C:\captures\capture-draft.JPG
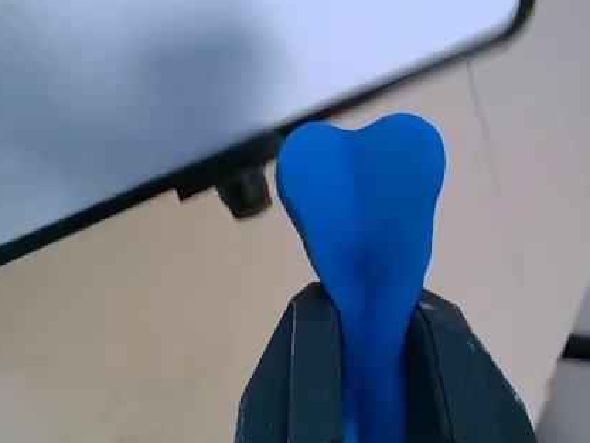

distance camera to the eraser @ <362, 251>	10 centimetres
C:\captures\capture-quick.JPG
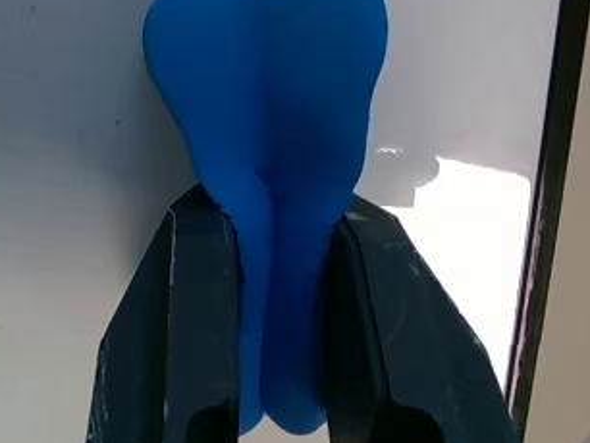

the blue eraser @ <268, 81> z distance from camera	10 centimetres
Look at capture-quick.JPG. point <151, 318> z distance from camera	9 centimetres
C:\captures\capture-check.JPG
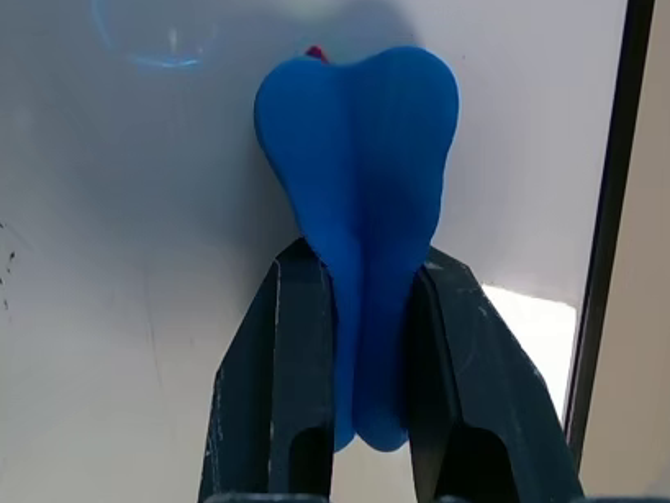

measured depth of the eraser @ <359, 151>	11 centimetres
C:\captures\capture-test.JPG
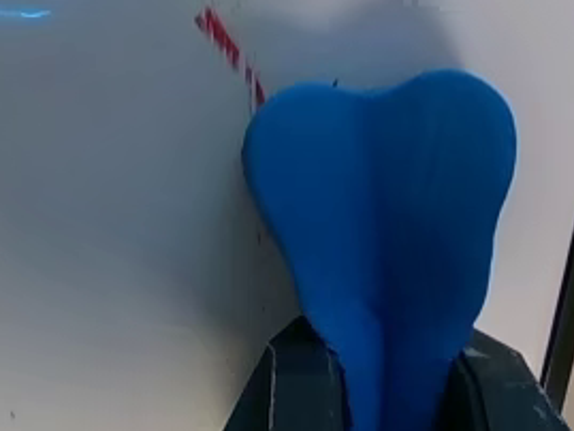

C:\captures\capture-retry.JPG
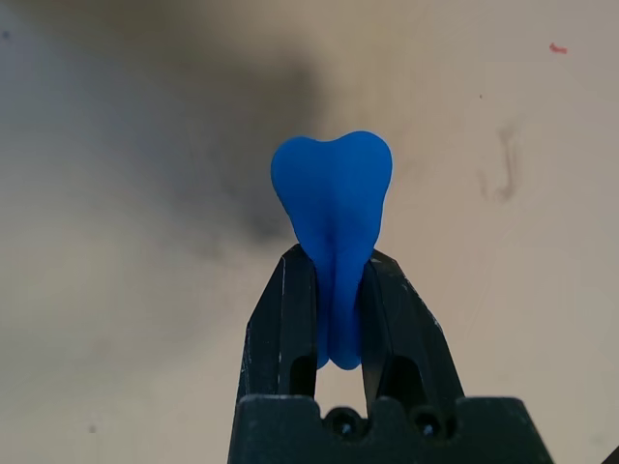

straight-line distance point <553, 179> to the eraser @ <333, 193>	14 centimetres
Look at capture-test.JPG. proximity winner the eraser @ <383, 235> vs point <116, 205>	The eraser @ <383, 235>
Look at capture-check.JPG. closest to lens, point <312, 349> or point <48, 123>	Point <312, 349>
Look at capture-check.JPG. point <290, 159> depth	11 centimetres
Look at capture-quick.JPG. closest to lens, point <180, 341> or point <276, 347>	Point <180, 341>
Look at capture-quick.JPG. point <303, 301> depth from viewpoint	11 centimetres
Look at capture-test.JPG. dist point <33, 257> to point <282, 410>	5 centimetres
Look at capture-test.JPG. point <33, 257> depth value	13 centimetres
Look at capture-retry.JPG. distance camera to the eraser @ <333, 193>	10 centimetres
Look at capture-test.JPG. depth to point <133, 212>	13 centimetres
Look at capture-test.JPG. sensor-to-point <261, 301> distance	14 centimetres
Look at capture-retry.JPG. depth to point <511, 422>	6 centimetres
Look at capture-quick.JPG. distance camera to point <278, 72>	10 centimetres
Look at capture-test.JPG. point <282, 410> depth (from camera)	9 centimetres
